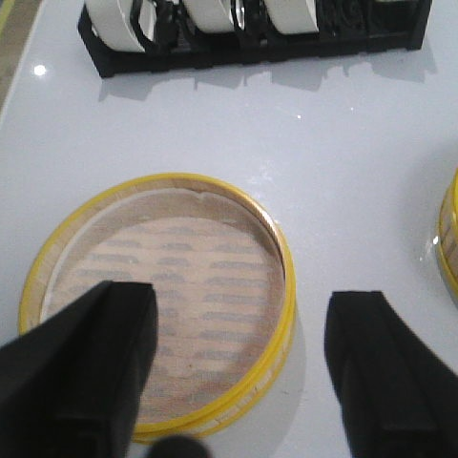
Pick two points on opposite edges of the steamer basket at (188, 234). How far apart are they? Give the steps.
Real size ≈ 22.5 cm
Edge pixels: (77, 209), (267, 389)
Apparent size = √((267 - 77)² + (389 - 209)²) = 262 px
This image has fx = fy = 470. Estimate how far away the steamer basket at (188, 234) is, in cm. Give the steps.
Distance from the camera = focal length · real size / apparent size = 470 · 22.5 / 262 = 40.4 cm
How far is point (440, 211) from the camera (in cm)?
42.6
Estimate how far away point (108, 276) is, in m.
0.42
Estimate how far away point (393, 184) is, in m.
0.47
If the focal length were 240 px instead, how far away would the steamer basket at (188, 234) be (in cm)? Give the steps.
Distance from the camera = focal length · real size / apparent size = 240 · 22.5 / 262 = 20.6 cm
